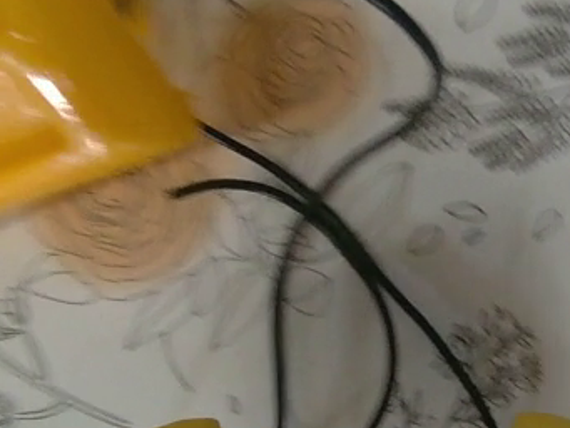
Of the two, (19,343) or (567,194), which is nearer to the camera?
(567,194)

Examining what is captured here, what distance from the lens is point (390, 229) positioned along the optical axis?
0.383 feet

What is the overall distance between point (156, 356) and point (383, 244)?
0.049 metres

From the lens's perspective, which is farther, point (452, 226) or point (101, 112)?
point (452, 226)

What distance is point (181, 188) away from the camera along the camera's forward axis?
0.126 metres

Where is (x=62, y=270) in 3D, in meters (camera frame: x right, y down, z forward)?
(-0.043, 0.011, 0.133)

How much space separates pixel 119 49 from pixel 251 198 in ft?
0.144

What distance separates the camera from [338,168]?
11.8cm

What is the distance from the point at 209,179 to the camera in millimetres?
125

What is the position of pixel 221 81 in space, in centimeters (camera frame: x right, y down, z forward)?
(-1.2, -2.5, 12.3)

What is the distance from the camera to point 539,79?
109mm

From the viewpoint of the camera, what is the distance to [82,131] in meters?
0.091

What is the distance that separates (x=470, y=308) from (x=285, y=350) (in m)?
0.035

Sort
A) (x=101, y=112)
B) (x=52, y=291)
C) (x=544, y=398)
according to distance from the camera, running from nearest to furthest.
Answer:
(x=101, y=112) → (x=544, y=398) → (x=52, y=291)

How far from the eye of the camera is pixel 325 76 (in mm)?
118

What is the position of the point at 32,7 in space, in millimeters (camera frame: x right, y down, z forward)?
(-29, -24, 78)

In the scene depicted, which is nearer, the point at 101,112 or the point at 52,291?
the point at 101,112

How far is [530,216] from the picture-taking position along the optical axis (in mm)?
110

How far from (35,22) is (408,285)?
0.073 metres

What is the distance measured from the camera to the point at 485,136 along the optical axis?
0.111 m

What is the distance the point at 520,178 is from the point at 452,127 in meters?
0.015

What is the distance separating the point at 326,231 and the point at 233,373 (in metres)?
0.033

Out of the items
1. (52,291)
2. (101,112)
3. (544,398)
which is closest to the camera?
(101,112)
